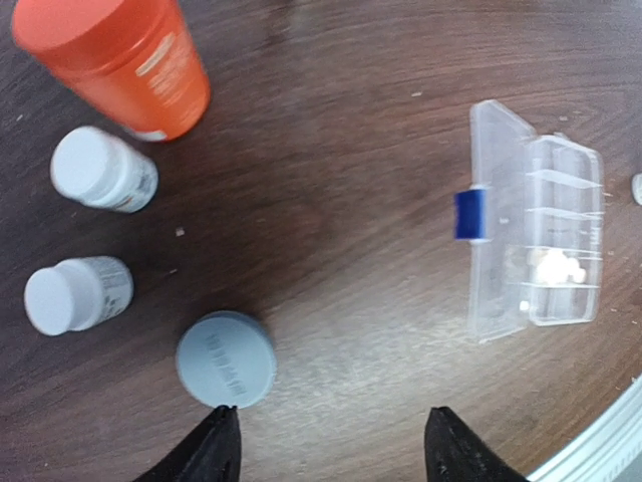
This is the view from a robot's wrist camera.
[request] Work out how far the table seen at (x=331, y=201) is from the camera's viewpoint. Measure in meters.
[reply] About 0.183 meters
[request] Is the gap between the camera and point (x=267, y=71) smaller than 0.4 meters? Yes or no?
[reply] Yes
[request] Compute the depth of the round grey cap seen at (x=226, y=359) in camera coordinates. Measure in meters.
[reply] About 0.158 meters
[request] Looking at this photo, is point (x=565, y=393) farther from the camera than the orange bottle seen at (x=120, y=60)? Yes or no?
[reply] Yes
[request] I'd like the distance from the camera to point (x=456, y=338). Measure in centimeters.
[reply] About 19.6 centimeters
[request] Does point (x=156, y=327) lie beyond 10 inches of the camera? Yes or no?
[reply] No
